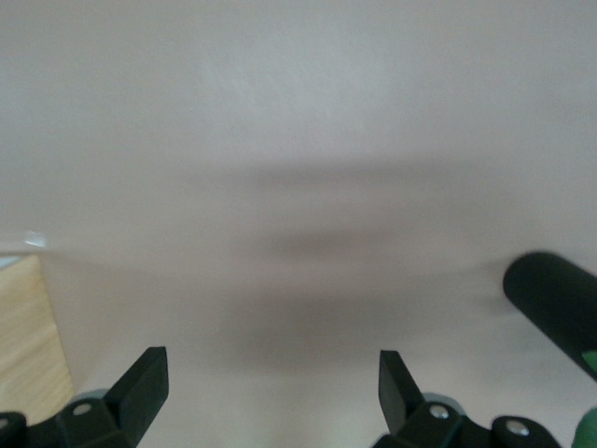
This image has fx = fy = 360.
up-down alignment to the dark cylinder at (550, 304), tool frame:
Down by 68 mm.
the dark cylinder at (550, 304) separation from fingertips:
416 mm.
